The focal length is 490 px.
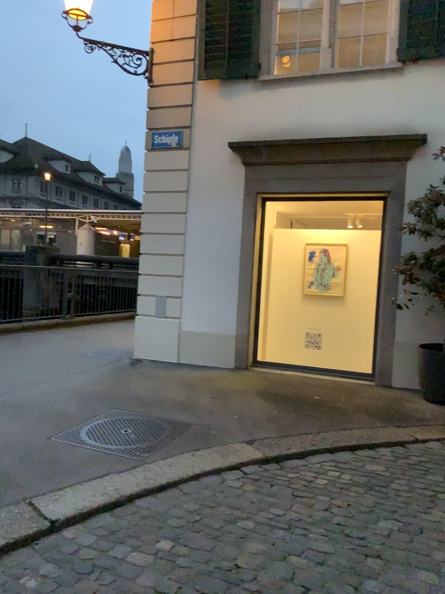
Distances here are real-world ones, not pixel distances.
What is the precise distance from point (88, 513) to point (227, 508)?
754 millimetres

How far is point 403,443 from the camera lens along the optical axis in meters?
3.85

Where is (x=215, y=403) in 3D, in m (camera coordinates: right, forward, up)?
(-0.06, 4.59, -1.06)

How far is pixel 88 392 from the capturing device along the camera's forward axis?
468cm

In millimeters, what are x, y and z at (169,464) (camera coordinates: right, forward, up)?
(-346, 3248, -1146)

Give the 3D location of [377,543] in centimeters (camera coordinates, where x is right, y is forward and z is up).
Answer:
(77, 241, -124)

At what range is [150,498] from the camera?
111 inches

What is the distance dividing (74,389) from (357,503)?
115 inches

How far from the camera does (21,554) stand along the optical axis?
2312mm

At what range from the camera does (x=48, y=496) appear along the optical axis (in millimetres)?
2762

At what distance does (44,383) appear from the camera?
486 cm

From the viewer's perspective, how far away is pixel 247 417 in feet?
13.9

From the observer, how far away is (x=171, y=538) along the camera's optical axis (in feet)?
8.00

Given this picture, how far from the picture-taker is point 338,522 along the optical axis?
261cm

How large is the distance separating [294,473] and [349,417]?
131 cm
